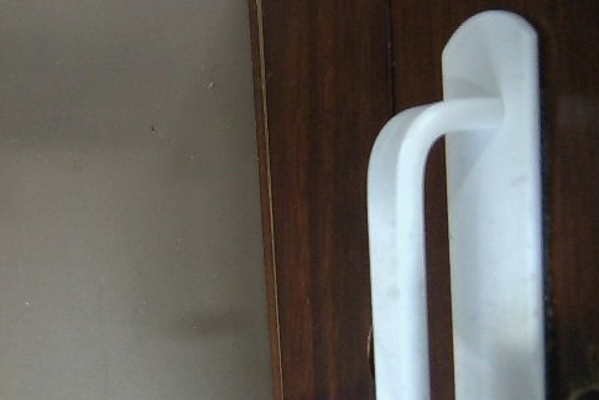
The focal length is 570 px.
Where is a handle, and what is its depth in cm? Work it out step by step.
Position in the image: (486, 114)
Opposite edges: (371, 270), (541, 267)
Apparent size = √((541 − 371)² + (270 − 267)²) = 170 px
True size ≈ 3.9 cm
Depth = focal length × true size / apparent size = 570 × 3.9 / 170 = 13.1 cm
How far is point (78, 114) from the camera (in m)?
0.260
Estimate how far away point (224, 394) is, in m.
0.299
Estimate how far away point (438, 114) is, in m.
0.132
